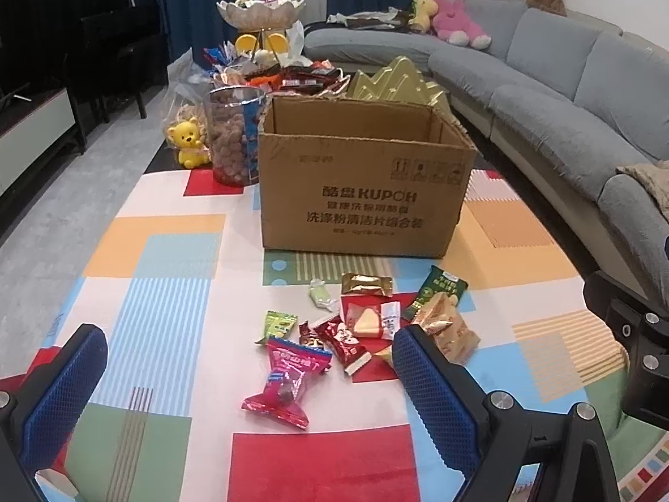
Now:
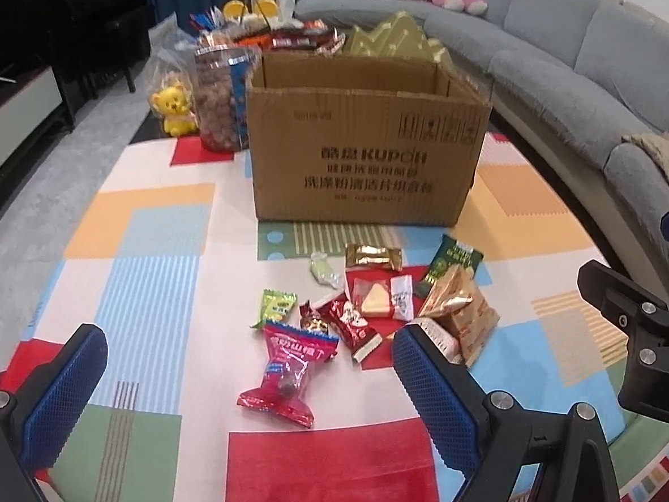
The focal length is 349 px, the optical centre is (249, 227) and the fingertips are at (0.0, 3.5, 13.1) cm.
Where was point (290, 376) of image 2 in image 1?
[288, 384]
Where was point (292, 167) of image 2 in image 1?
[296, 204]
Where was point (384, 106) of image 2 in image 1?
[379, 151]
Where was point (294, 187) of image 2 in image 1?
[297, 221]
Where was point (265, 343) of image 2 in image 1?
[268, 357]
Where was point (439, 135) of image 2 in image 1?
[428, 177]
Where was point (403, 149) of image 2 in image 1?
[395, 189]
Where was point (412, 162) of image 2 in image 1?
[404, 201]
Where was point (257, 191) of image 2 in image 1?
[265, 223]
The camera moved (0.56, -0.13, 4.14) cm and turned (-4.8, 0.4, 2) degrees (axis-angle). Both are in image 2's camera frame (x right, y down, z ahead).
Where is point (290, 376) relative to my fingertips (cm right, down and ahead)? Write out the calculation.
Match in image 1: (288, 384)
Lens distortion: too large to triangulate
Depth by eye ≈ 22.9 cm
Right of the camera ≈ 2.8 cm
Down from the camera ≈ 10.5 cm
Offset = (right, down, depth) − fingertips = (2.8, 10.5, 22.9) − (0.0, 3.5, 13.1) = (2.8, 7.0, 9.8) cm
Would the fingertips close on that exact spot? no
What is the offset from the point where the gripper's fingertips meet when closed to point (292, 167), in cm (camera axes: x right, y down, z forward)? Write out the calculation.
Match in image 1: (296, 204)
Lens distortion: small
Without the rotation = (296, 204) rotated by (4.8, -0.4, -2) degrees = (293, 173)
Disparity in y = 173 − 167 = 6 px, too small to triangulate
Depth by eye ≈ 32.8 cm
Right of the camera = (x − centre x) × depth ÷ focal length = (292 − 249) × 32.8 ÷ 349 = 4.0 cm
Down from the camera = (y − centre y) × depth ÷ focal length = (167 − 227) × 32.8 ÷ 349 = -5.6 cm
Offset = (right, down, depth) − fingertips = (4.0, -5.6, 32.8) − (0.0, 3.5, 13.1) = (4.0, -9.1, 19.7) cm
Would the fingertips close on that exact spot? no
